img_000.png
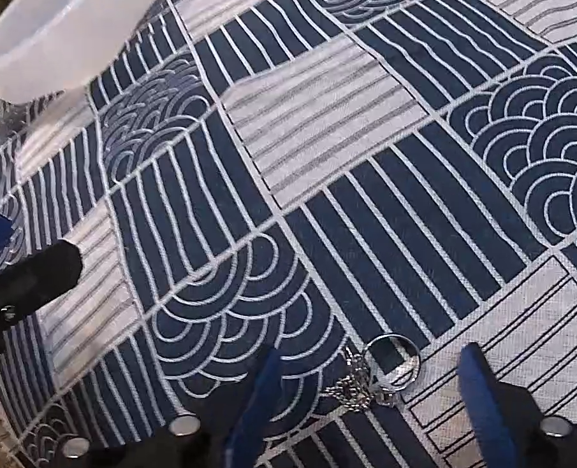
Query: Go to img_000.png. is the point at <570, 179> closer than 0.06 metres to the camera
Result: nope
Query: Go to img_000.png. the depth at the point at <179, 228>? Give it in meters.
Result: 0.170 metres
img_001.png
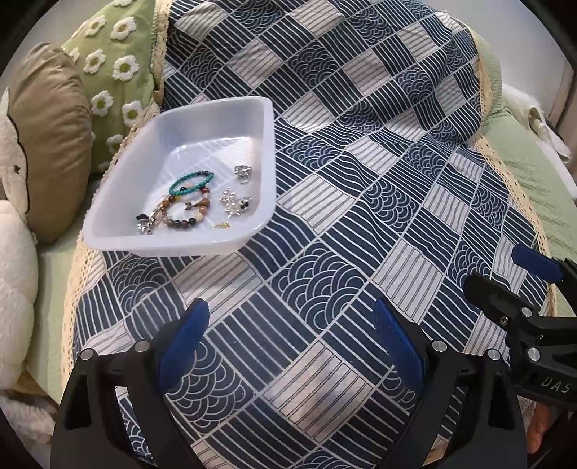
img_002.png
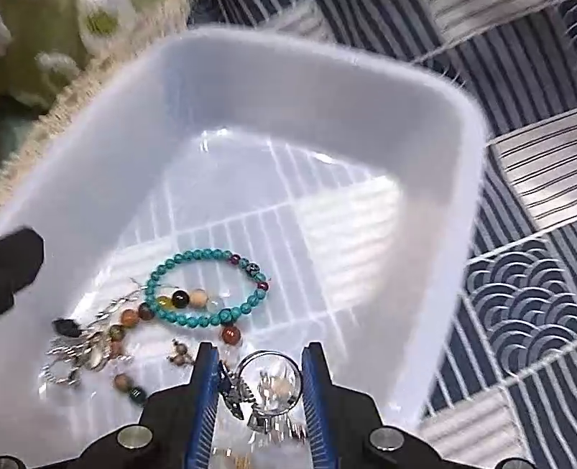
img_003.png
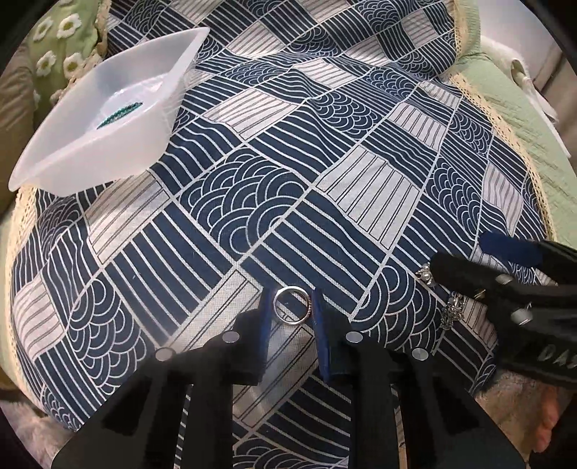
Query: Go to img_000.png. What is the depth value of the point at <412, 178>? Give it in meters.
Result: 0.142 metres
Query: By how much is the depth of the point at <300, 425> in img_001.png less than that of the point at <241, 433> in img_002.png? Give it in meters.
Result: 0.059 metres
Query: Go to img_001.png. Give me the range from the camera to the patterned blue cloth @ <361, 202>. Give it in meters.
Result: 0.261 metres
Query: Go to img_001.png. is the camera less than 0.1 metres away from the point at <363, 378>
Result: nope
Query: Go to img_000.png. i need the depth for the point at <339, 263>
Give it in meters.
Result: 0.140 metres
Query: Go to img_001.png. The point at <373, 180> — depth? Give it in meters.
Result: 0.290 metres
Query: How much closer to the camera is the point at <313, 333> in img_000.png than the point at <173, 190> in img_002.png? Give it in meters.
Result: 0.145 metres
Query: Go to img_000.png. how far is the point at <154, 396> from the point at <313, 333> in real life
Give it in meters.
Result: 0.074 metres
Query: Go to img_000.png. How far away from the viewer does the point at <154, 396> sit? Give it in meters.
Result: 0.147 metres
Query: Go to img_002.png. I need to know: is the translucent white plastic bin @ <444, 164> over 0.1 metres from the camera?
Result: yep
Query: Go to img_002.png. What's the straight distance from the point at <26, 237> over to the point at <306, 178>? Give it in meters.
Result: 0.196 metres
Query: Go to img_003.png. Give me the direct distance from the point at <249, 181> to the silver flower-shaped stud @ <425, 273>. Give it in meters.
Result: 0.142 metres
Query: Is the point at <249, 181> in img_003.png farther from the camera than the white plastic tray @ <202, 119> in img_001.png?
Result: nope
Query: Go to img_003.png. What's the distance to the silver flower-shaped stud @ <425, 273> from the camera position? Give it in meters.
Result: 0.133 metres
